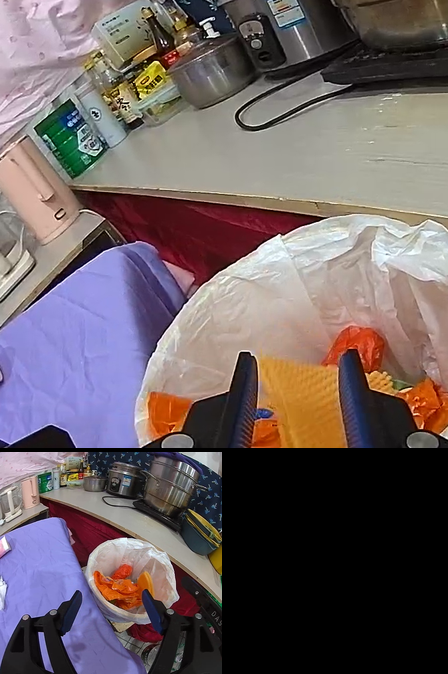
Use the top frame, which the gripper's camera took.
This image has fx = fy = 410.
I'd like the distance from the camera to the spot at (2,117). 100.7 centimeters
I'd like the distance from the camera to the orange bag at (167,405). 27.3 centimeters
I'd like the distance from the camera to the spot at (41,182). 88.0 centimeters
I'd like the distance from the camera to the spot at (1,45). 95.2 centimeters
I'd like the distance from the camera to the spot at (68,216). 95.4 centimeters
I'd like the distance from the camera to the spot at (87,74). 117.4 centimeters
